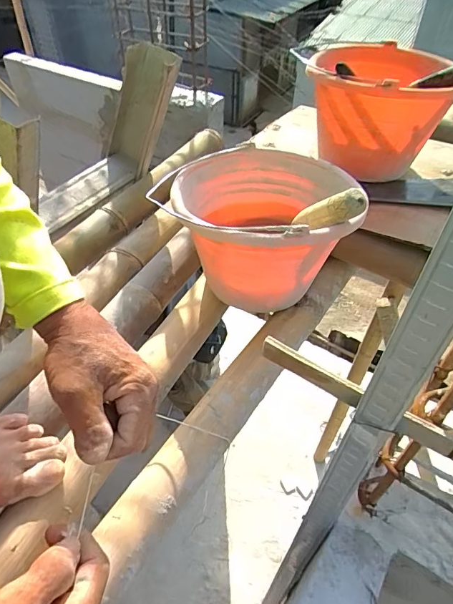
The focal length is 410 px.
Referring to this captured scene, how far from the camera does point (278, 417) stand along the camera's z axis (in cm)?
238.2

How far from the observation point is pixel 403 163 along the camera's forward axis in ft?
2.156

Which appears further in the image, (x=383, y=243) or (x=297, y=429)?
(x=297, y=429)

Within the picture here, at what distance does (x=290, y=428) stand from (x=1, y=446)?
2.095 m

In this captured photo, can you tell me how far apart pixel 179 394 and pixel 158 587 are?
0.882 metres

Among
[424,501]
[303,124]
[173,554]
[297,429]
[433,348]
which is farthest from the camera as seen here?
[297,429]

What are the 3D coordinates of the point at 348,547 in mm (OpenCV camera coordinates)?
(153, 308, 526)

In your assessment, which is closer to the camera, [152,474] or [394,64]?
[152,474]

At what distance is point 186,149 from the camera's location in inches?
34.45

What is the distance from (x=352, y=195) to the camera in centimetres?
44.9

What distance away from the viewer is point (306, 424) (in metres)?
2.356

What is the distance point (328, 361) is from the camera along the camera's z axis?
2713mm

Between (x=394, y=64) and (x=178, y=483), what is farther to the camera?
(x=394, y=64)

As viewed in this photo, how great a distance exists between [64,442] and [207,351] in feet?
4.030

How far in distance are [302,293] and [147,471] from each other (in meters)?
0.314

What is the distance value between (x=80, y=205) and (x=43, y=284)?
49.6 centimetres

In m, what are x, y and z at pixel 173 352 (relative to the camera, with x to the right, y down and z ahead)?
(-0.072, 0.068, 0.562)

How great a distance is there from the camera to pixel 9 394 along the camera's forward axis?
516 mm

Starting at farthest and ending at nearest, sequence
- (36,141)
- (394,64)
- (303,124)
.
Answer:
1. (303,124)
2. (394,64)
3. (36,141)

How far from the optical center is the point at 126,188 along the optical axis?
803 millimetres

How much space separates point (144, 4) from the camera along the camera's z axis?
5.084ft

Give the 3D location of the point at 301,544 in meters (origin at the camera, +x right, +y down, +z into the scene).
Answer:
(0.118, 0.382, 0.659)

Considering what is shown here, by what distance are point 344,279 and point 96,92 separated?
1653mm
